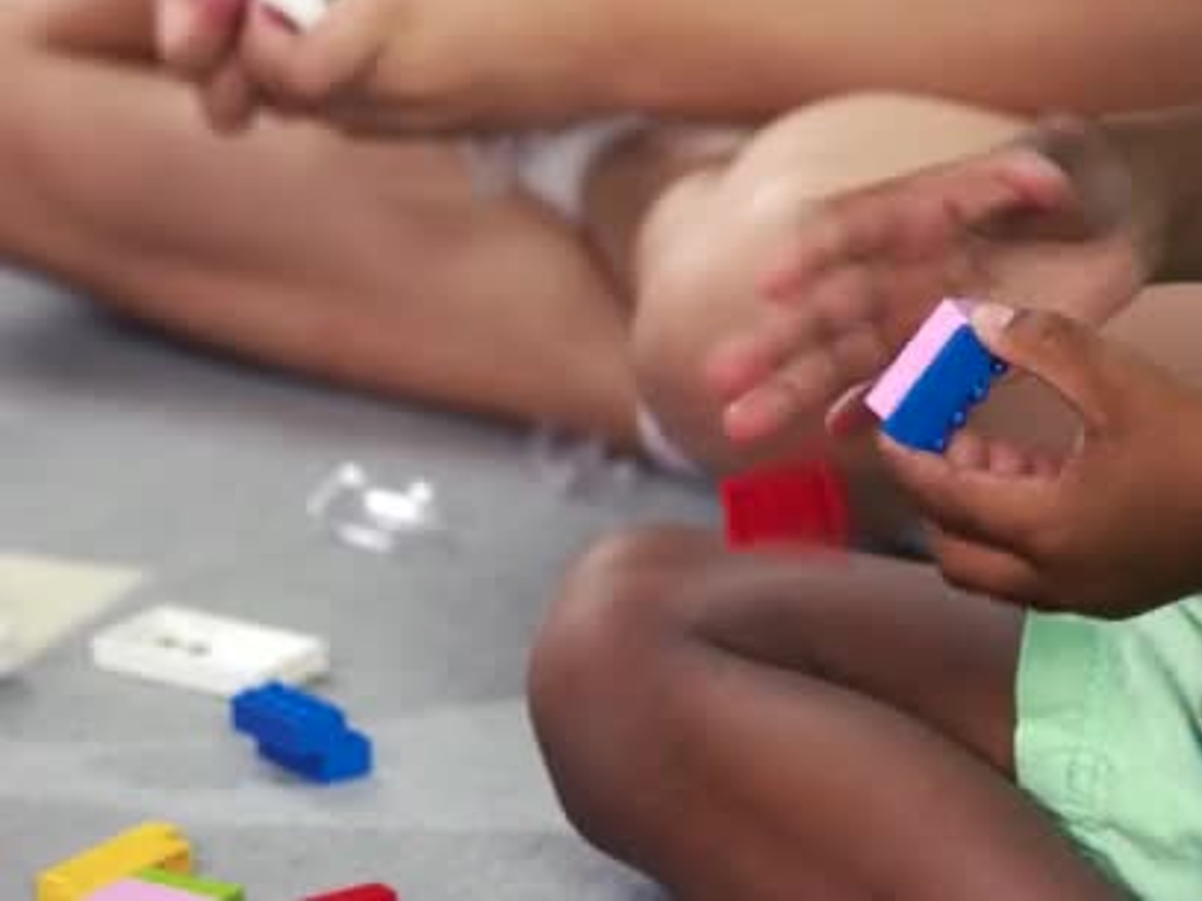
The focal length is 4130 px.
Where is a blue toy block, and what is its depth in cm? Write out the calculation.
Location: (301, 734)
Endpoints: (234, 699), (372, 767)
Size in pixels = sqrt((372 - 234)^2 + (767 - 699)^2) = 154 px
Real size ≈ 3.6 cm
Depth = focal length * real size / size in pixels = 4130 * 3.6 / 154 = 96.5 cm
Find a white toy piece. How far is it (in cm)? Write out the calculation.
Location: (207, 652)
Endpoints: (92, 643), (328, 661)
Size in pixels = sqrt((328 - 92)^2 + (661 - 643)^2) = 237 px
Real size ≈ 5.9 cm
Depth = focal length * real size / size in pixels = 4130 * 5.9 / 237 = 102.8 cm
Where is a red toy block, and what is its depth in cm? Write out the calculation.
Location: (788, 507)
Endpoints: (723, 507), (844, 504)
Size in pixels = sqrt((844 - 723)^2 + (507 - 504)^2) = 121 px
Real size ≈ 2.9 cm
Depth = focal length * real size / size in pixels = 4130 * 2.9 / 121 = 99.0 cm
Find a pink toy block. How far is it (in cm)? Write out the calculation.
Location: (917, 357)
Endpoints: (873, 410), (964, 301)
Size in pixels = sqrt((964 - 873)^2 + (410 - 301)^2) = 142 px
Real size ≈ 2.8 cm
Depth = focal length * real size / size in pixels = 4130 * 2.8 / 142 = 81.4 cm
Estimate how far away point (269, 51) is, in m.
1.09
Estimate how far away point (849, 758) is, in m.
0.88
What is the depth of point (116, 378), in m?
1.25
